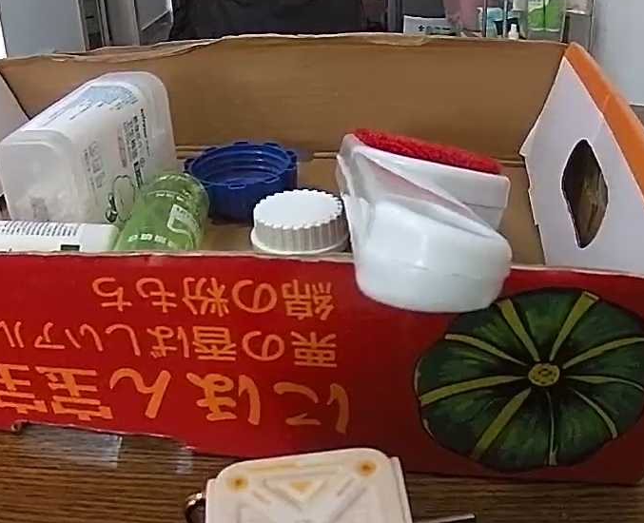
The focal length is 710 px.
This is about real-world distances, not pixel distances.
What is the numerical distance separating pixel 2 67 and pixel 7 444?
0.860 ft

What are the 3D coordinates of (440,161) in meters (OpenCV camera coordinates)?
(0.037, -0.032, 0.220)

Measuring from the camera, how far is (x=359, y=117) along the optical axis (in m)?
0.367

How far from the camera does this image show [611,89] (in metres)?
0.257

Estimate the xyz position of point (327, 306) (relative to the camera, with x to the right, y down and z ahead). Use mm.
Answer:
(1, 10, 159)

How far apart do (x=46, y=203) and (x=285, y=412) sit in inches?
6.00

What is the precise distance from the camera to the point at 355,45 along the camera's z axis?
1.142 feet

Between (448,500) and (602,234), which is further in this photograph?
(602,234)

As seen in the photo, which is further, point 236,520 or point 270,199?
point 270,199

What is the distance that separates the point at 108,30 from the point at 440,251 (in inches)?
151.78

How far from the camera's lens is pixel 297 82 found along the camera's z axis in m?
0.363

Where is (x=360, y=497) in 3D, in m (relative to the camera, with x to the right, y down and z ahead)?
(0.007, 0.046, 0.133)

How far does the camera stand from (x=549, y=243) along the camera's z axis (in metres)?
0.279

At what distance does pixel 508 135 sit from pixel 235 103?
144mm

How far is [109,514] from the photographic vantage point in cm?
18.0

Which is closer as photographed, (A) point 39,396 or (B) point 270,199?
(A) point 39,396

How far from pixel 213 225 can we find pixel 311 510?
201mm

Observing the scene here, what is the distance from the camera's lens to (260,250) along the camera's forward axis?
0.290 metres

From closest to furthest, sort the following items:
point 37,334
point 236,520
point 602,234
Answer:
point 236,520
point 37,334
point 602,234

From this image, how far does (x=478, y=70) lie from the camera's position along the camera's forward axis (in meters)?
0.345

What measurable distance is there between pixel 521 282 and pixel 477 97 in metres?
0.225

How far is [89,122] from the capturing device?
275 millimetres

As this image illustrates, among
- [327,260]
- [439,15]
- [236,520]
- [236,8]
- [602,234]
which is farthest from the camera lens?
[439,15]
